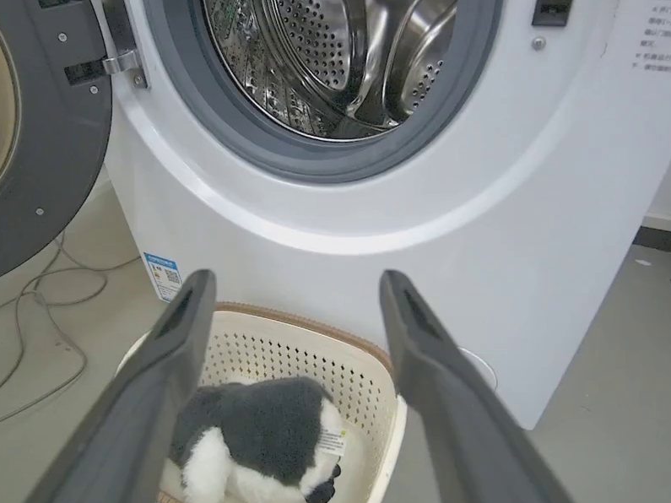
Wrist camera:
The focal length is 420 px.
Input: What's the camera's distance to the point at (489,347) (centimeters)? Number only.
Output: 47.4
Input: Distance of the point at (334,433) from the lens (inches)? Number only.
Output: 16.8
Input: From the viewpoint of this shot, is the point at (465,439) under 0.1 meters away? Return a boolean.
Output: true
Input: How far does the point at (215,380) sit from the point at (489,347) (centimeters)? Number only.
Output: 36.8
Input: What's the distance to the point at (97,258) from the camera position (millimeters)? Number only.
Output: 887
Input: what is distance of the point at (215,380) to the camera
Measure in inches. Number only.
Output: 23.0
